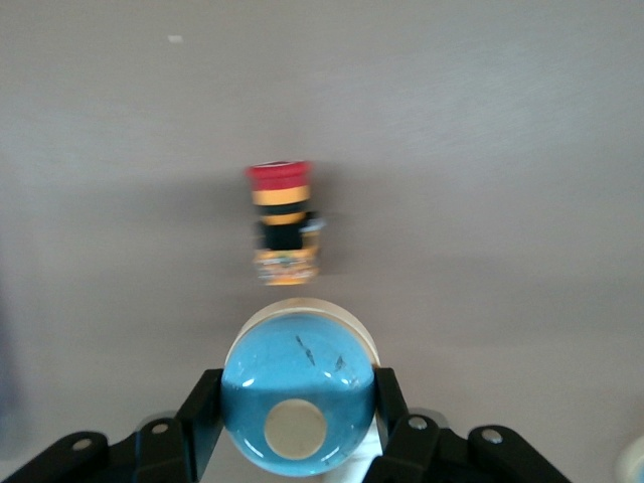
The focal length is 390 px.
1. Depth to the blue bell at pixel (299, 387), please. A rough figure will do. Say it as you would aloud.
One hundred twenty-four millimetres
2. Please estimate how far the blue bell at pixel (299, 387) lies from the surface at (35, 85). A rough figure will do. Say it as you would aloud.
Two hundred eighty-five millimetres
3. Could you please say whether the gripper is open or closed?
Partly open, around a blue object
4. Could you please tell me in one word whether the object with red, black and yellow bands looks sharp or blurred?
Blurred
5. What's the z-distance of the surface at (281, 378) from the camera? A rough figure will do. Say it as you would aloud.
One hundred twenty-six millimetres
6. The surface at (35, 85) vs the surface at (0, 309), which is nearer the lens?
The surface at (35, 85)
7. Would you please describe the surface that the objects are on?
The objects are on a plain, smooth grey surface.
